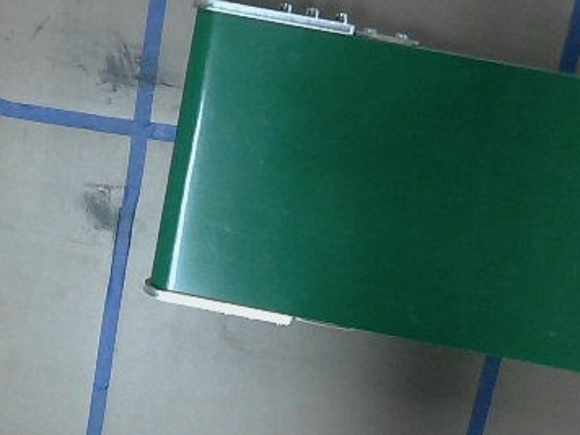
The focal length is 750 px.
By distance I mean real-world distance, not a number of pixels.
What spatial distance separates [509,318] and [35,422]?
309 millimetres

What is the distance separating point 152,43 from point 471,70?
0.612 feet

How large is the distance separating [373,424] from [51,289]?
0.740 ft

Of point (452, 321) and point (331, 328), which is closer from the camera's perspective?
point (452, 321)

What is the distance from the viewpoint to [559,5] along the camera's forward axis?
1.471 ft

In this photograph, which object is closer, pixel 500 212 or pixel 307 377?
pixel 500 212

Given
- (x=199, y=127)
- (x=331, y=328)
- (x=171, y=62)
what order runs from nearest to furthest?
(x=199, y=127)
(x=171, y=62)
(x=331, y=328)

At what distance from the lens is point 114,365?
489 mm

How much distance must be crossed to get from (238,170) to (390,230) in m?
0.085

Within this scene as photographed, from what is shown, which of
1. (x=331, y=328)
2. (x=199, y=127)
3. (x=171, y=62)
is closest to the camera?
(x=199, y=127)

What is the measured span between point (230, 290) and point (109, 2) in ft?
0.620

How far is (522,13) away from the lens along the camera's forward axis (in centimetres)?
44.9

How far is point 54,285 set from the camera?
1.566 ft

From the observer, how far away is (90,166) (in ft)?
1.515

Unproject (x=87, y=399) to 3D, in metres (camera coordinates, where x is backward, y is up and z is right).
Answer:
(-0.494, -0.121, -0.134)

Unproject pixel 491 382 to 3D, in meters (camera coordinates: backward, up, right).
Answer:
(-0.496, -0.103, 0.125)

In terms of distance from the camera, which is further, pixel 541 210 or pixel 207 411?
pixel 207 411

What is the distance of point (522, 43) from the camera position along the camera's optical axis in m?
0.452

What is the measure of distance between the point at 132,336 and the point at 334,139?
19.6 centimetres

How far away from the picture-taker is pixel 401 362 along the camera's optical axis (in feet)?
1.615

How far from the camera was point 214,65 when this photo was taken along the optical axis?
38.1cm

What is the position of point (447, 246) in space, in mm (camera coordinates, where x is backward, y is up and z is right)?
(-402, -15, 81)

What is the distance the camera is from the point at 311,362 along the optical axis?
0.491m
